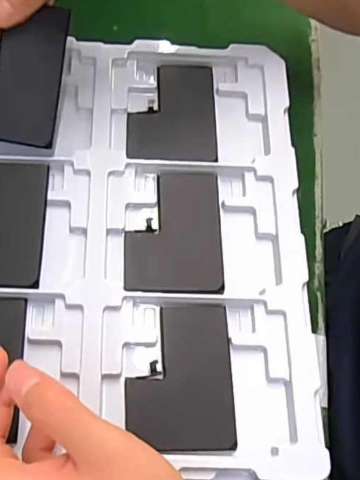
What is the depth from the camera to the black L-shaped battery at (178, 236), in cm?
32.8
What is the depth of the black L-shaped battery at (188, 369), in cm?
29.4
